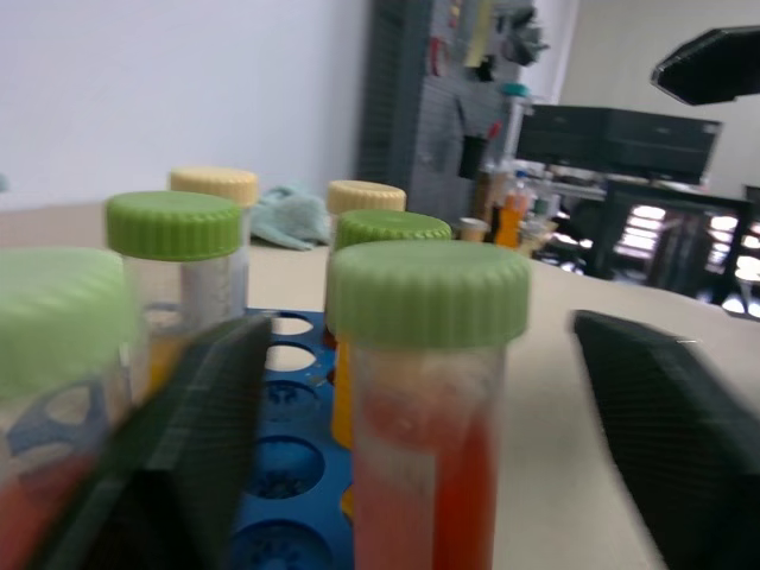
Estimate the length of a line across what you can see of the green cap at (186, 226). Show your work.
Real size ~ 3.2 cm
Edges: (107, 226), (239, 226)
Size in pixels = 239 - 107 = 132 px
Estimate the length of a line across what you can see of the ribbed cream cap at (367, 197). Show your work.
Real size ~ 3.3 cm
Edges: (328, 197), (405, 197)
Size in pixels = 405 - 328 = 77 px
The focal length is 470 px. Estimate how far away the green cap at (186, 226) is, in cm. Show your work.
Depth = focal length * real size / size in pixels = 470 * 3.2 / 132 = 11.4 cm
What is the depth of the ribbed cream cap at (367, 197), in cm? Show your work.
Depth = focal length * real size / size in pixels = 470 * 3.3 / 77 = 20.1 cm
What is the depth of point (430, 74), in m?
1.070
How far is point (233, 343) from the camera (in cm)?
8.1
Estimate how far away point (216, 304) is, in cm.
13.2
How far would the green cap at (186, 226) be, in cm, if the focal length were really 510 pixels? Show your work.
Depth = focal length * real size / size in pixels = 510 * 3.2 / 132 = 12.4 cm
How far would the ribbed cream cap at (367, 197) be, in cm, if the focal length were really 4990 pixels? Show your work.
Depth = focal length * real size / size in pixels = 4990 * 3.3 / 77 = 213.9 cm
